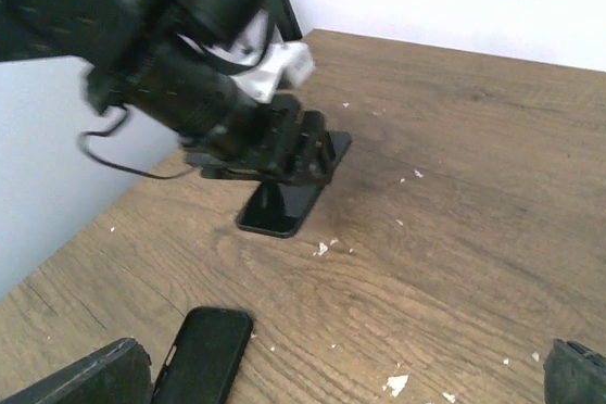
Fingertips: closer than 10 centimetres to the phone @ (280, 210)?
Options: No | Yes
No
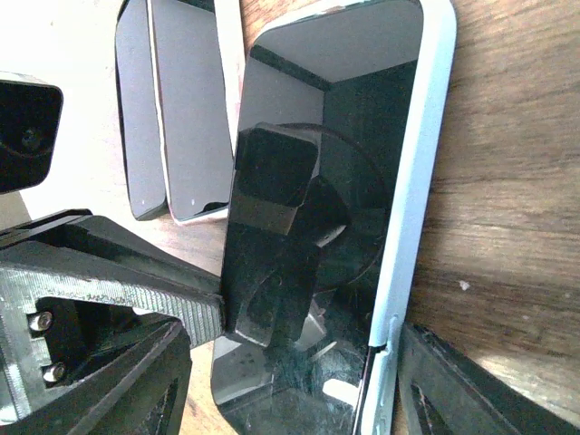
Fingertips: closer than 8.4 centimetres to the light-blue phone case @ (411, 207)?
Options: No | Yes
Yes
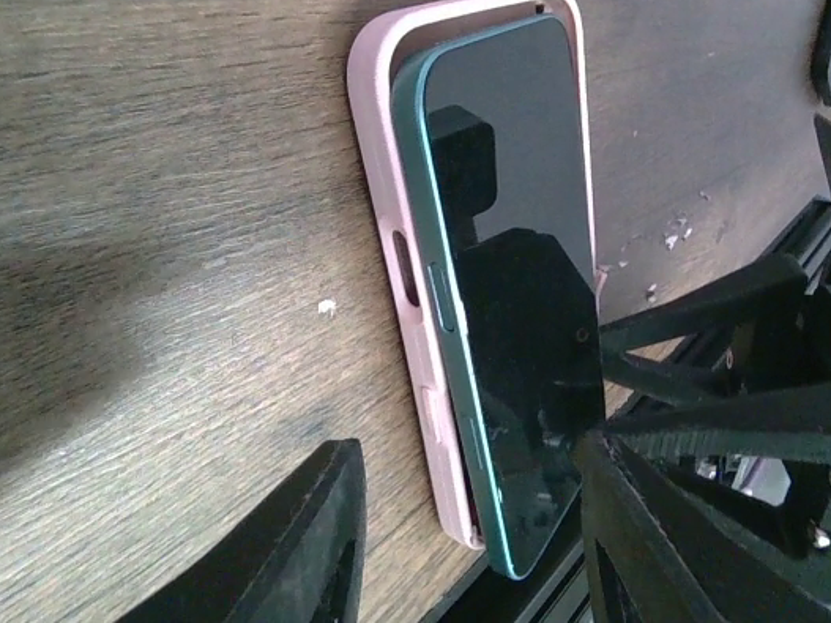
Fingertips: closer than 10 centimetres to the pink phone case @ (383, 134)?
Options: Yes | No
Yes
